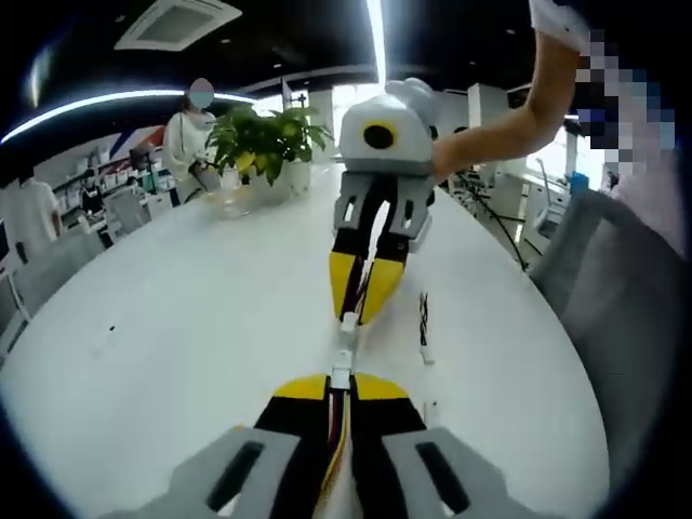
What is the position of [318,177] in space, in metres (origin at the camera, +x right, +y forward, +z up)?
(-0.129, 1.061, 0.441)

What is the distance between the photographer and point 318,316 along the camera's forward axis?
0.229m

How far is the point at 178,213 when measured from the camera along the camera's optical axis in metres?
0.748

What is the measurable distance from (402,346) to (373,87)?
5456 millimetres

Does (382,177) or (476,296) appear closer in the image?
(382,177)

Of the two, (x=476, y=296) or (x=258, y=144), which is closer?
(x=476, y=296)

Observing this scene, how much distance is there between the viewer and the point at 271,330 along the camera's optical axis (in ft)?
0.696

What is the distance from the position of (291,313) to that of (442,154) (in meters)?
0.243

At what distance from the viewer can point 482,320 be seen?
0.668ft

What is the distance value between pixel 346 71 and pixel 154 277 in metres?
5.192

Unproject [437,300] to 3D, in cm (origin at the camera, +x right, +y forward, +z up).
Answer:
(10.5, 24.0, -3.7)

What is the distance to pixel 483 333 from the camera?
0.618ft

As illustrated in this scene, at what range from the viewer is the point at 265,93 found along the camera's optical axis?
13.354 feet

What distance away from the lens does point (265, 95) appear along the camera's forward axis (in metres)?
4.115

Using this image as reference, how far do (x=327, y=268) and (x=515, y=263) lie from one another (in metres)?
0.307

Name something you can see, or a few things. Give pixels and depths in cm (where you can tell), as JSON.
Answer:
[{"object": "spare cable", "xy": [424, 324]}, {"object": "table", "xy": [161, 346], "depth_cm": 18.0}, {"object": "plant", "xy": [260, 141], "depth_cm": 51.0}, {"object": "white connector", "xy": [341, 377], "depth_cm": 11.3}]

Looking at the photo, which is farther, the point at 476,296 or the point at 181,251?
the point at 181,251

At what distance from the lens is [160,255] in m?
0.390
